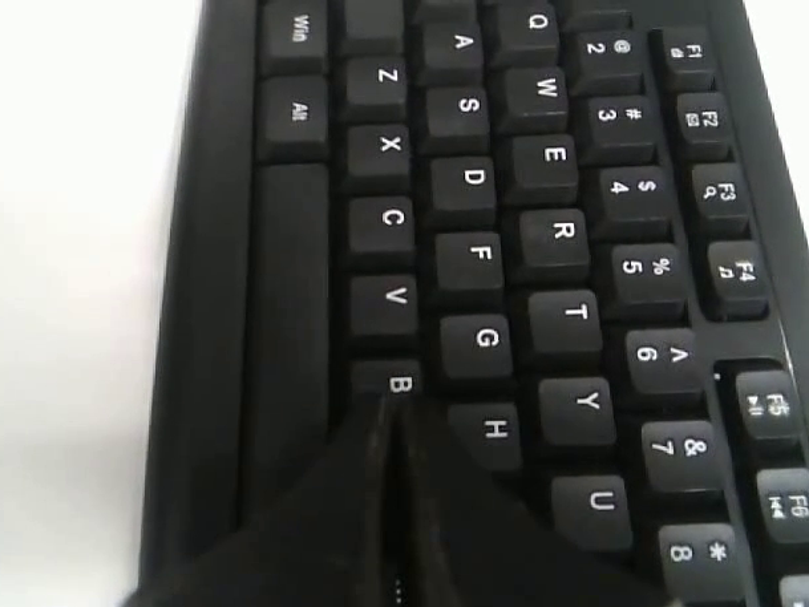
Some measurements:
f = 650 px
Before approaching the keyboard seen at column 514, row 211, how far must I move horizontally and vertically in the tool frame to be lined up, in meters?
0.028 meters to the right, then 0.039 meters up
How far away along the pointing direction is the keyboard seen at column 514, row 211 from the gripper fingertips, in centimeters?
approx. 4.4 centimeters
